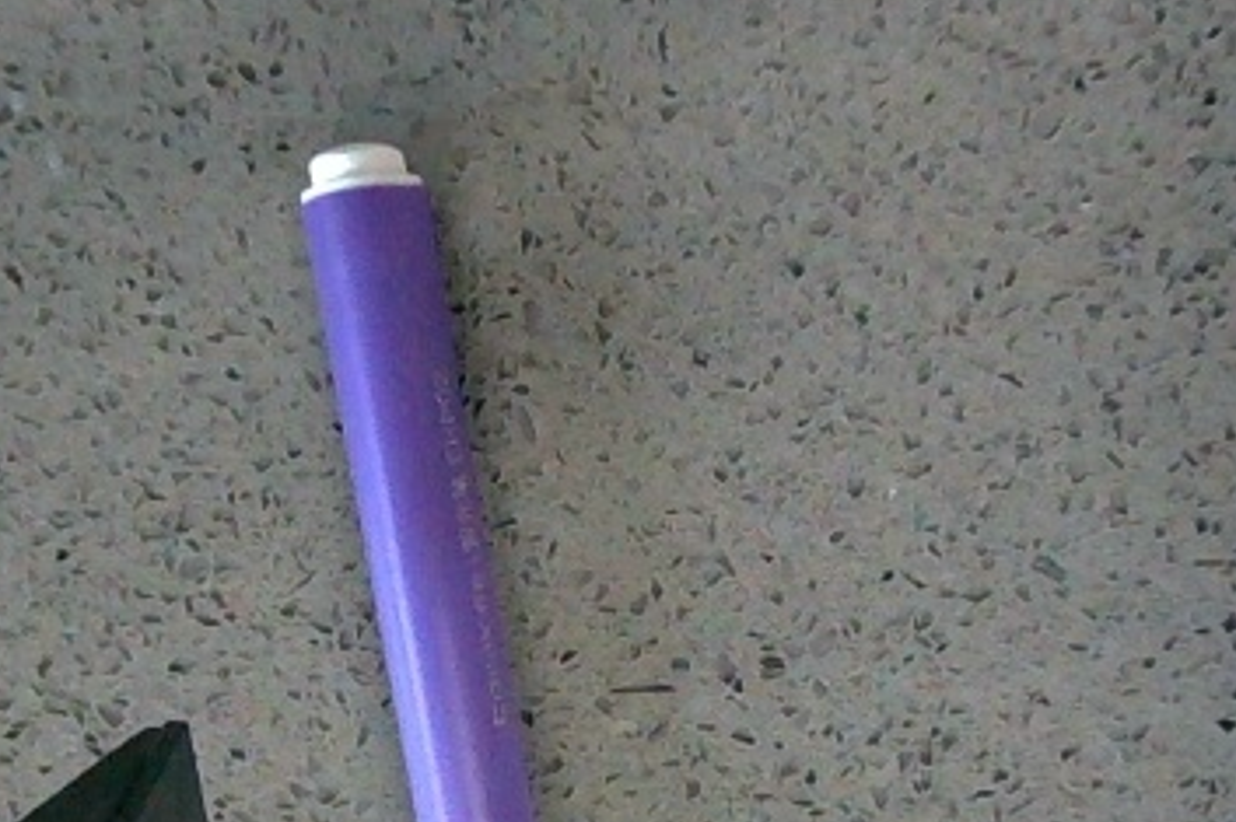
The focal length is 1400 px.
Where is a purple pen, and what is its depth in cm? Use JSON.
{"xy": [428, 610], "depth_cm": 17.1}
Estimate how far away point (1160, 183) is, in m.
0.177
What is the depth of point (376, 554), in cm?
17.3
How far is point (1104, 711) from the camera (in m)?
0.183
